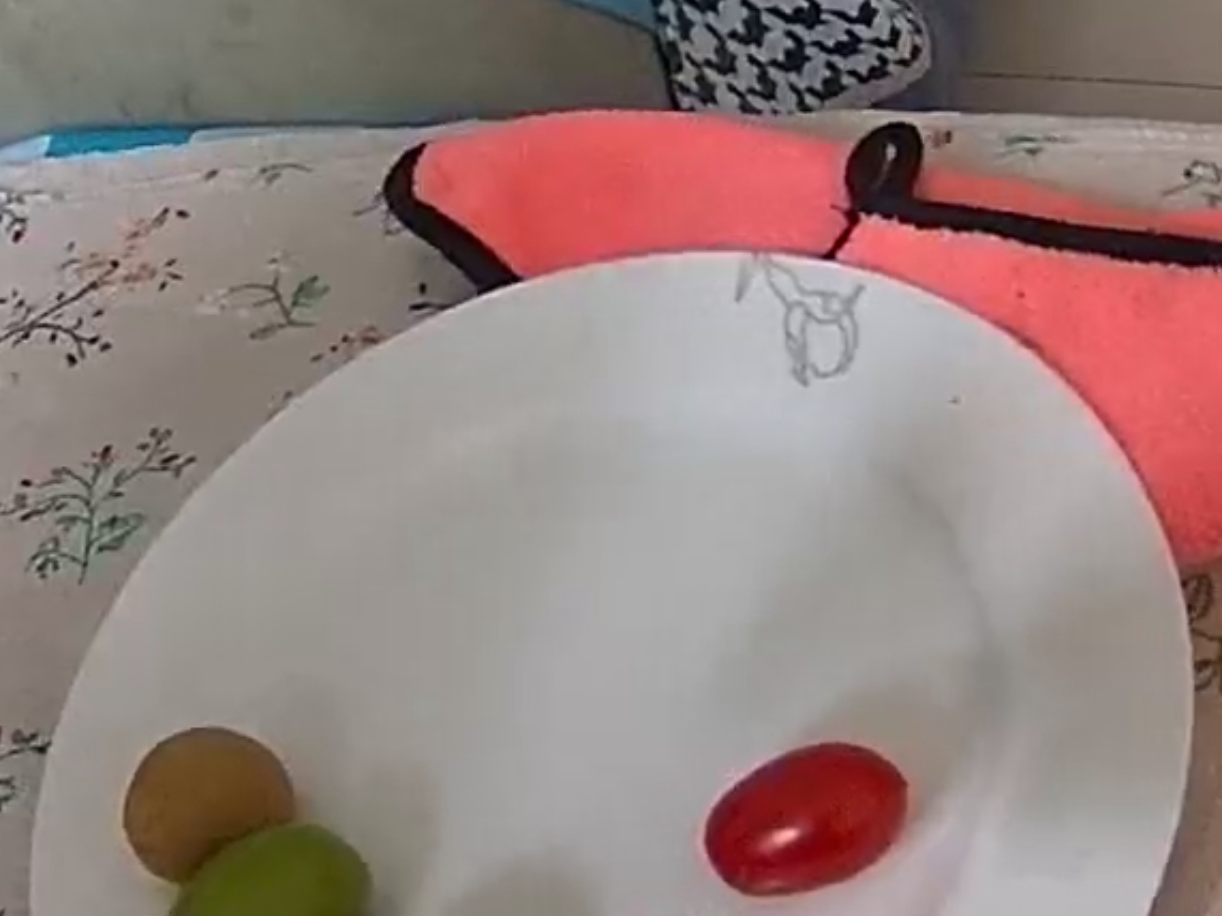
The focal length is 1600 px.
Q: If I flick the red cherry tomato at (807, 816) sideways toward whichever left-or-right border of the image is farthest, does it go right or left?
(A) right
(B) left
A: (B) left
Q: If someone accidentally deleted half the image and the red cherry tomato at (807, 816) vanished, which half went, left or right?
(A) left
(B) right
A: (B) right
